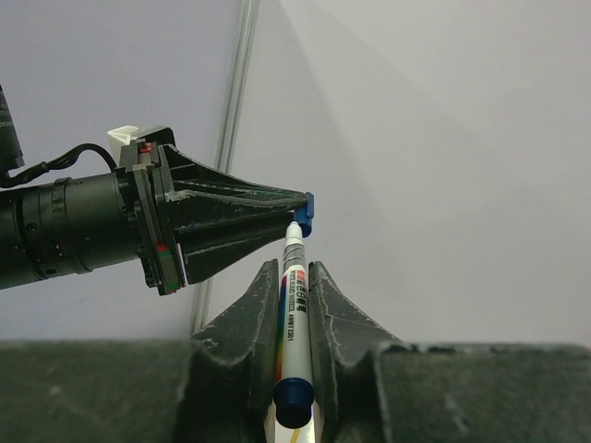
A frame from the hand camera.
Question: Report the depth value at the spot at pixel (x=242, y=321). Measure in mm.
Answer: Depth: 89 millimetres.

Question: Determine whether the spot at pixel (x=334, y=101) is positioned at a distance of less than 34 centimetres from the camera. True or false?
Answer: False

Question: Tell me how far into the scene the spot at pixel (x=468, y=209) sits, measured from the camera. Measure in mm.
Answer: I'd estimate 711 millimetres.

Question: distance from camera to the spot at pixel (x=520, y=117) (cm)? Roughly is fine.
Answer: The spot at pixel (x=520, y=117) sits about 66 centimetres away.

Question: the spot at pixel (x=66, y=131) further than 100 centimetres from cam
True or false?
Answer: False

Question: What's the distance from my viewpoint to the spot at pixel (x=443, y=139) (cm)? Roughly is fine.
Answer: Depth: 73 centimetres.

